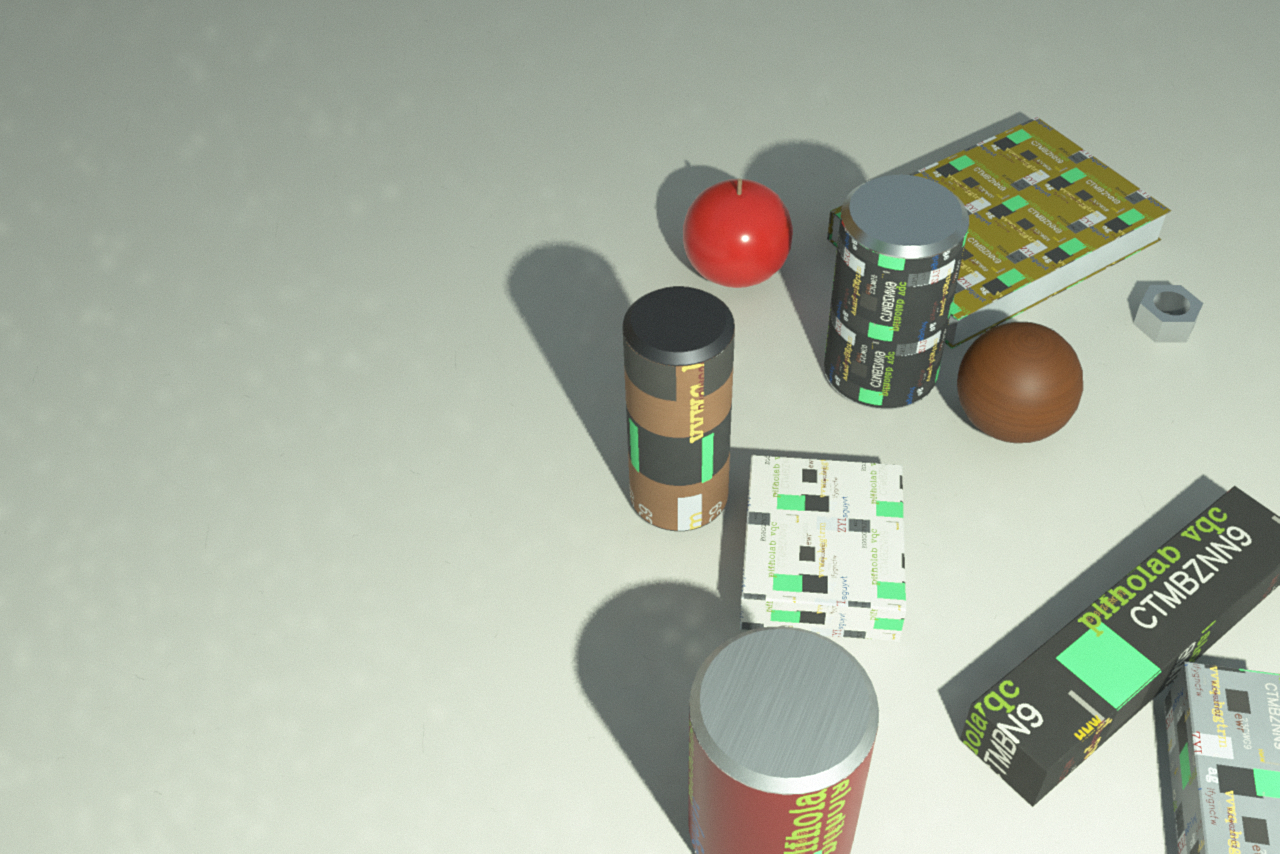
### Depth to the book near x=1034, y=222, please. [inches] Digits only.
33.3

### Depth to the surface at x=1220, y=650, please. [inches] Digits only.
26.3

### Depth to the surface at x=1208, y=699, please. [inches] Digits only.
23.9

